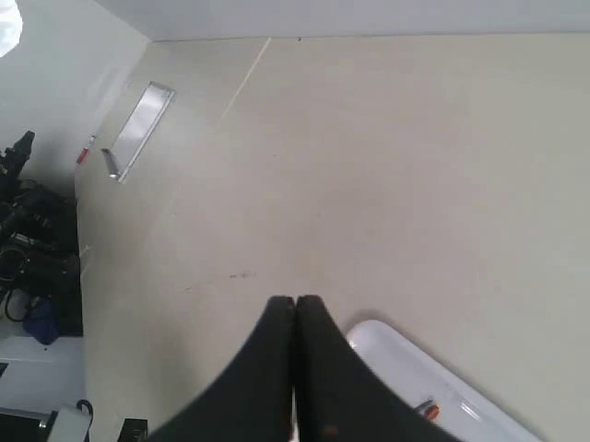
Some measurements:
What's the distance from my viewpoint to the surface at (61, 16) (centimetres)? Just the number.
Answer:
181.7
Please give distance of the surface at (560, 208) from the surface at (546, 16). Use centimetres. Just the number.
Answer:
16.4
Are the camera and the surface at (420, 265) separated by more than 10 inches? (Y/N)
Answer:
Y
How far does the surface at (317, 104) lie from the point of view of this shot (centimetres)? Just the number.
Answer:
61.7
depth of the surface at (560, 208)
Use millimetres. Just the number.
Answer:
303
